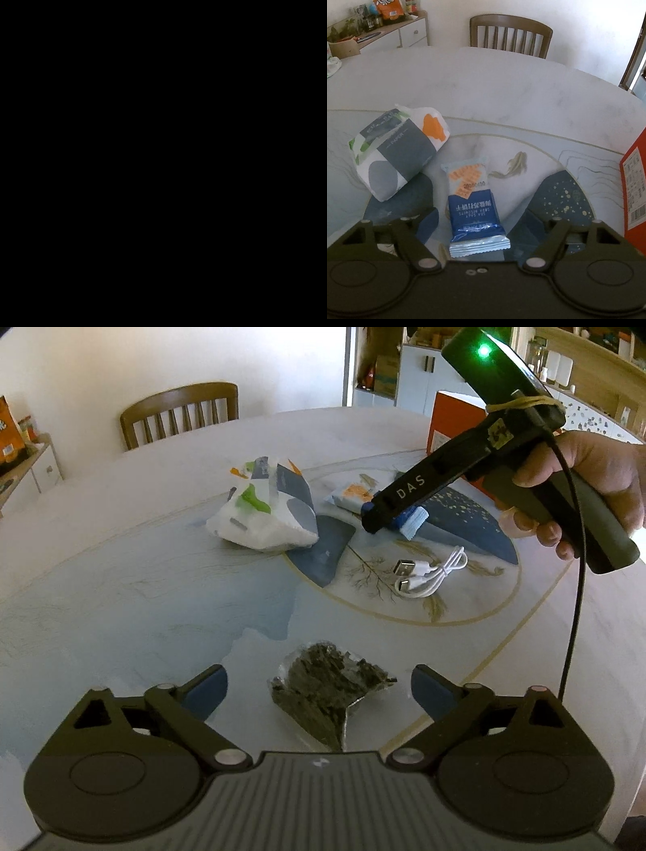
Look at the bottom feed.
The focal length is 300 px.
Work out how far the round table @ 120,577 is from the camera's viewpoint. In cm, please. Number only.
22.1
I want to know how far the biscuit packet @ 351,496 is from the camera. In cm, please. Number only.
28.1
the wooden chair @ 181,397 or the box @ 456,421 nearer to camera
box
What's the distance from my viewpoint to the dark crumpled packet @ 327,690? In cm, please. Number only.
13.8
What's the camera's distance to the tissue pack @ 266,508? In cm, please. Number only.
21.5
